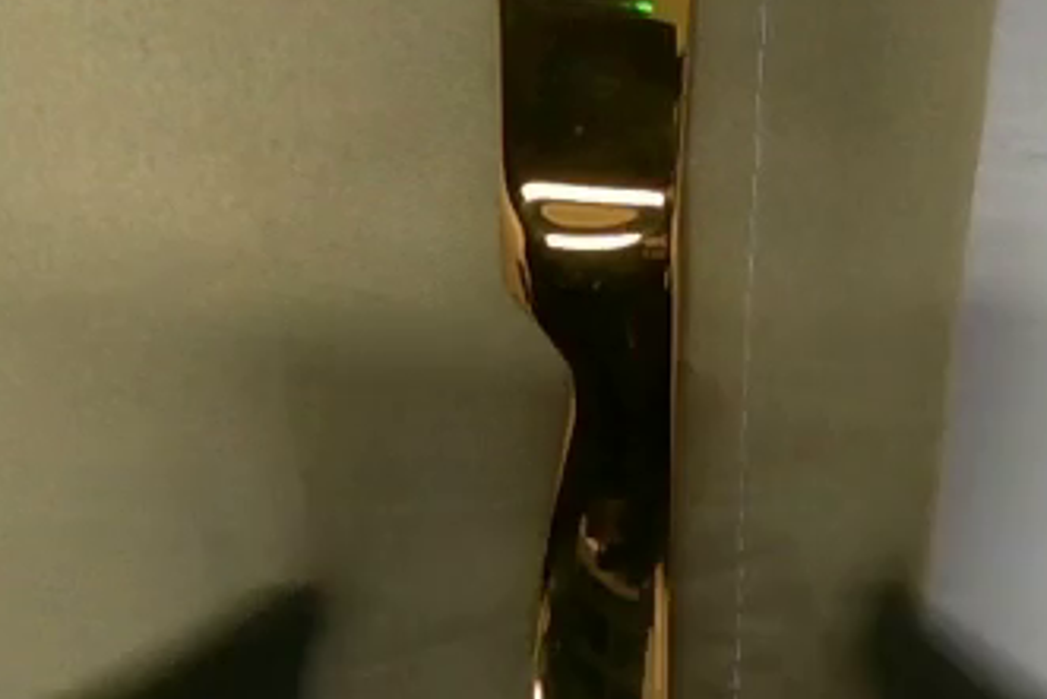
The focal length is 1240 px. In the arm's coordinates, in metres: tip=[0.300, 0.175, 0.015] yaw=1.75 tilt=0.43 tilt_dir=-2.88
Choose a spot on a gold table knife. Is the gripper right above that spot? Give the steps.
Gold table knife: at (589, 340)
Going straight down, the gripper lands at: (587, 618)
Gap right in the image ≈ 0.000 m
Gap up in the image ≈ 0.036 m
Image right, in the arm's axes = (cos(yaw), sin(yaw)) = (cos(1.75), sin(1.75)) = (-0.178, 0.984)
Image up, in the arm's axes = (-sin(yaw), cos(yaw)) = (-0.984, -0.178)
Move = gap right * image right + gap up * image up = 0.000 * (-0.178, 0.984) + 0.036 * (-0.984, -0.178) = (-0.035, -0.006) m
New position = tip + move = (0.300, 0.175) + (-0.035, -0.006) = (0.265, 0.169) m
Length of the move = sqrt((-0.035)^2 + (-0.006)^2) = 0.036 m
Lined up (within 0.02 m)? 0.036 >= 0.02, so no
